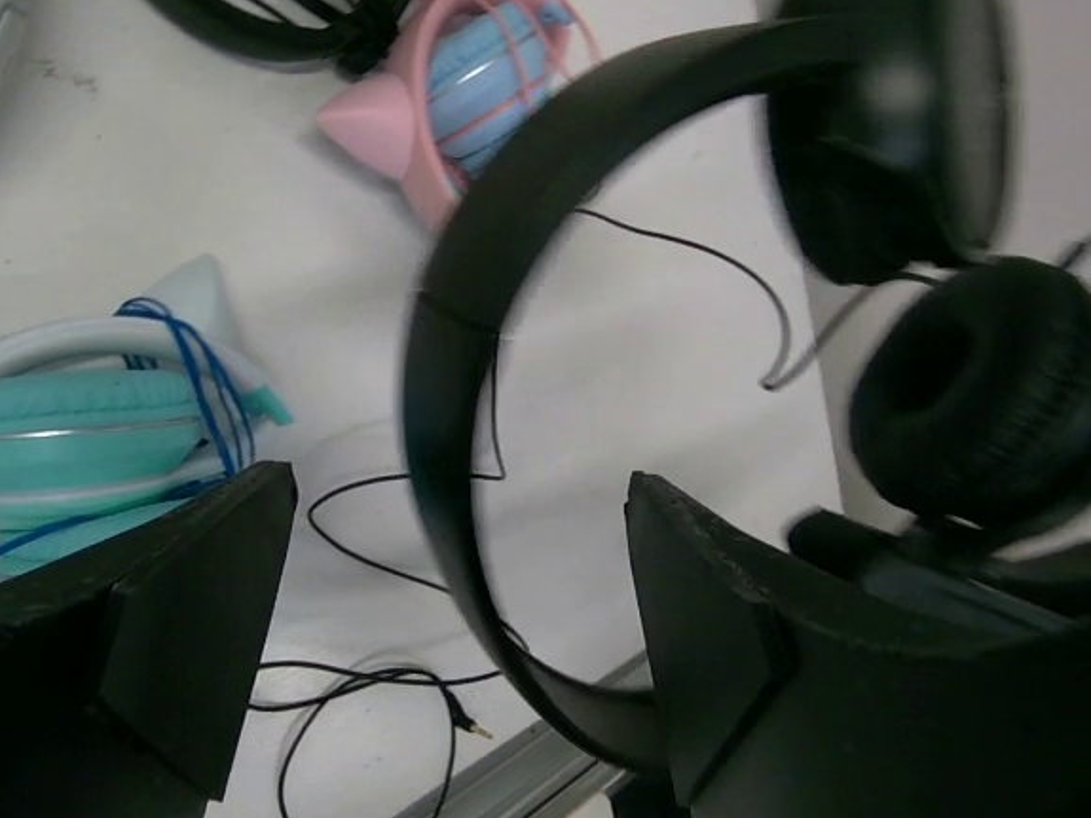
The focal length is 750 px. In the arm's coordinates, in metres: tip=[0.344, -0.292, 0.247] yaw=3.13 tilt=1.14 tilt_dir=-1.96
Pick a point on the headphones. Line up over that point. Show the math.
Headphones: at (63, 458)
Going straight down, the gripper lands at: (151, 487)
Error right in the image ≈ -0.046 m
Error up in the image ≈ 0.008 m
Image right, in the arm's axes = (cos(yaw), sin(yaw)) = (cos(3.13), sin(3.13)) = (-1.000, 0.012)
Image up, in the arm's axes = (-sin(yaw), cos(yaw)) = (-0.012, -1.000)
Move = error right × image right + error up × image up = -0.046 × (-1.000, 0.012) + 0.008 × (-0.012, -1.000) = (0.046, -0.009) m
Target = tip + move = (0.344, -0.292) + (0.046, -0.009) = (0.390, -0.301) m
Distance to move = √(0.046² + (-0.009)²) = 0.047 m
Lined up to begin with (within 0.02 m)? 0.047 ≥ 0.02, so no
